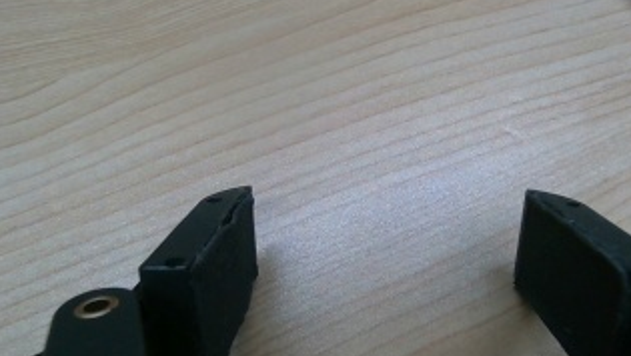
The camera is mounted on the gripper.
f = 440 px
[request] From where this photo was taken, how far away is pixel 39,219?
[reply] ~4.7 in
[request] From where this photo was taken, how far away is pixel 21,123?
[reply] ~5.4 in
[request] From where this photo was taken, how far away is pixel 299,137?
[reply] ~5.1 in
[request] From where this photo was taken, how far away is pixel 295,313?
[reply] ~4.0 in
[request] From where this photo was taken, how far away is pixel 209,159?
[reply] ~5.0 in
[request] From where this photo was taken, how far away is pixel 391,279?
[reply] ~4.1 in
